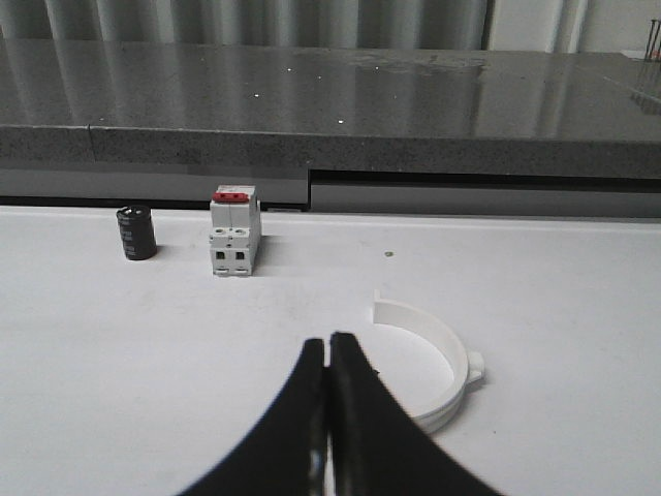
- pixel <104, 455>–pixel <617, 189> distance (centimetres): 56.2
- pixel <212, 331> range from camera (centimetres): 40.0
- pixel <19, 186> depth (from camera) (centimetres): 58.6
- pixel <617, 189>/pixel <59, 426> closer to camera: pixel <59, 426>
- pixel <432, 223> depth (from camera) (centimetres): 56.8
